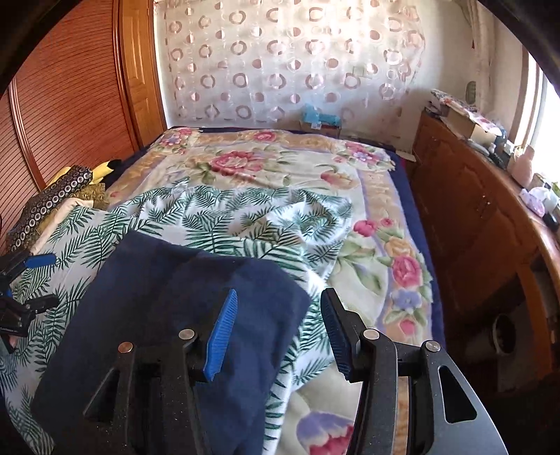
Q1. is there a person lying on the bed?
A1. No, nobody's there.

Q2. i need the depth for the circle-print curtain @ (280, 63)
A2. About 1.30 meters.

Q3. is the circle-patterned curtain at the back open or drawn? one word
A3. Drawn

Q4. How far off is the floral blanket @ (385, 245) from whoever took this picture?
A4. About 0.57 meters.

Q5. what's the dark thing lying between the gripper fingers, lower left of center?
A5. It's a plain dark navy piece of cloth.

